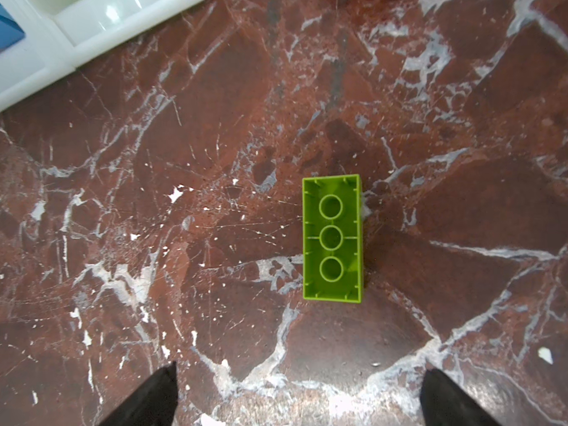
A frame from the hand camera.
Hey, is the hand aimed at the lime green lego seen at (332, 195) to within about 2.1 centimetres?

nope

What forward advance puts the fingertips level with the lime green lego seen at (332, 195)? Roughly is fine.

About 8 centimetres along the axis.

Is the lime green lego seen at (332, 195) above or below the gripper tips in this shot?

In the shot, the lime green lego seen at (332, 195) is above the gripper tips.

